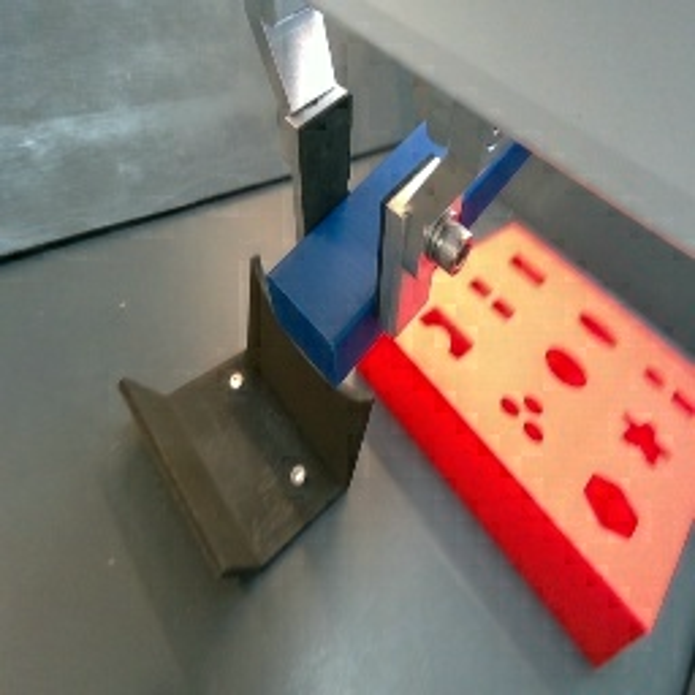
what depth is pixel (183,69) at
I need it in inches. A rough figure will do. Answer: Estimated at 18 inches.
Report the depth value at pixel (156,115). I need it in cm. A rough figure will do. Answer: Roughly 43 centimeters from the viewpoint.
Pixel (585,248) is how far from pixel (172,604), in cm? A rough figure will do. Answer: 54 centimeters or so.
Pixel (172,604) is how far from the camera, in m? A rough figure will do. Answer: 0.24 meters, roughly.
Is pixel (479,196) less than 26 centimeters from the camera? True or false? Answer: True
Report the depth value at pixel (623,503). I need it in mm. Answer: Maybe 278 millimeters.
